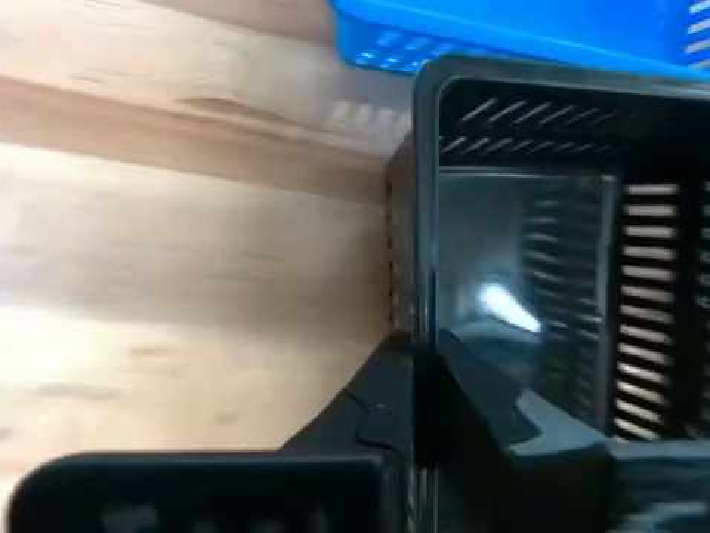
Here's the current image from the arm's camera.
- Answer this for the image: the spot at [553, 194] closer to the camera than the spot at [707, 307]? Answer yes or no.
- No.
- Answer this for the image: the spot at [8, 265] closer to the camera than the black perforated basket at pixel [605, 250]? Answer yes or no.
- Yes.
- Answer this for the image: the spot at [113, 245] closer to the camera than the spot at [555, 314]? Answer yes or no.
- Yes.
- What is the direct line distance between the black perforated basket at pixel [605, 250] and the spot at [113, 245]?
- Around 16.0 centimeters.
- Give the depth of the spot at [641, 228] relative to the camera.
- Around 15.7 centimeters.
